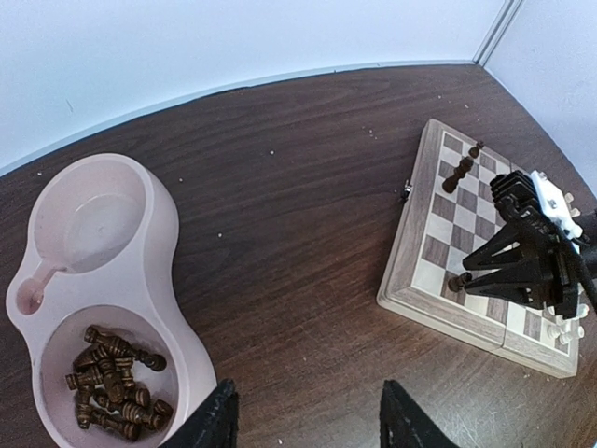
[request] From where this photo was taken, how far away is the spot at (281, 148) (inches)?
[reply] 14.5 in
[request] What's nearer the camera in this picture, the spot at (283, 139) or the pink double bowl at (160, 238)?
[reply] the pink double bowl at (160, 238)
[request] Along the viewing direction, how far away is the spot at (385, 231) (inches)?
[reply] 13.3 in
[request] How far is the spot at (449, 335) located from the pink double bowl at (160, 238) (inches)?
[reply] 11.6 in
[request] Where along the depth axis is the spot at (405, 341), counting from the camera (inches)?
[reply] 11.1 in
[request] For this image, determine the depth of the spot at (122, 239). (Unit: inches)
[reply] 10.7 in
